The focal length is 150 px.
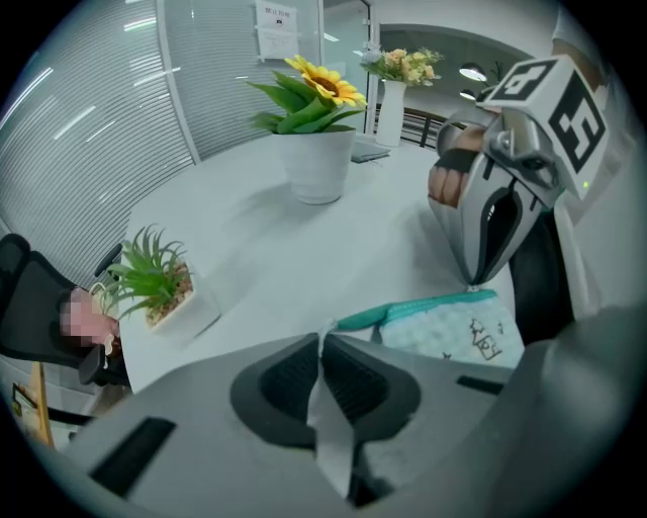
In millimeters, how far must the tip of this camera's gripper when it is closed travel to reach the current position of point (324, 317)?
12

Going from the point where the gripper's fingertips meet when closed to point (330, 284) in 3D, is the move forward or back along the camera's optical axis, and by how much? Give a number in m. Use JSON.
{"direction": "forward", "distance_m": 0.025}

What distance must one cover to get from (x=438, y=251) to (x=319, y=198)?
0.17 metres

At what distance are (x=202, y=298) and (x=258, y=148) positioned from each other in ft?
2.08

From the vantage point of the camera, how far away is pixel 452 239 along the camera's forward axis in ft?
0.37

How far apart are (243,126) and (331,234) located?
1.06 metres

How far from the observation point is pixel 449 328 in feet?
0.25

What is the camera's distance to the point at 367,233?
0.571 feet

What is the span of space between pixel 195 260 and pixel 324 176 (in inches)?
7.50

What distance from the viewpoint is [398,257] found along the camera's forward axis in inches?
5.94

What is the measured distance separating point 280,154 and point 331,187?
0.08 m

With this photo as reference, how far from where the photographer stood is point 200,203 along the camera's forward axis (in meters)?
0.25

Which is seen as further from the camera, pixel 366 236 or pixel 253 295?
pixel 366 236

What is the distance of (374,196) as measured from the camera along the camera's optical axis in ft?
0.74

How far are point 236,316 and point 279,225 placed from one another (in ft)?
0.39

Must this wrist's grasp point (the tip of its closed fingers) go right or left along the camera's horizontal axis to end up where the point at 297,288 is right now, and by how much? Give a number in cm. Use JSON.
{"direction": "left", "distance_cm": 3.0}

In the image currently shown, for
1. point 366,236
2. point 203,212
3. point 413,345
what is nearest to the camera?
point 413,345

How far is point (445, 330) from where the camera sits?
77 millimetres

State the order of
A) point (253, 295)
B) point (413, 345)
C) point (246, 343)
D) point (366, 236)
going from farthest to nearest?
point (366, 236)
point (253, 295)
point (246, 343)
point (413, 345)

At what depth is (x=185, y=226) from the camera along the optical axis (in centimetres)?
20.4

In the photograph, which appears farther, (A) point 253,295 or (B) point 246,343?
(A) point 253,295

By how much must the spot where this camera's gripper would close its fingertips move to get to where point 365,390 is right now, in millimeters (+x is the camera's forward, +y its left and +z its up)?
(-52, -13, -9)

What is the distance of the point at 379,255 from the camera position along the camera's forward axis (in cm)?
15.3

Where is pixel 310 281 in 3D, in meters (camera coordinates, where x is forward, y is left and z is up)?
(0.137, 0.010, -0.021)

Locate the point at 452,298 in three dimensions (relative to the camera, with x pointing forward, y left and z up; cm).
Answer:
(9.5, -10.1, -3.1)

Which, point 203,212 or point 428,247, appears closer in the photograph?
point 428,247

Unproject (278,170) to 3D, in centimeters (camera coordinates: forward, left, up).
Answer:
(30.8, 9.8, 19.9)
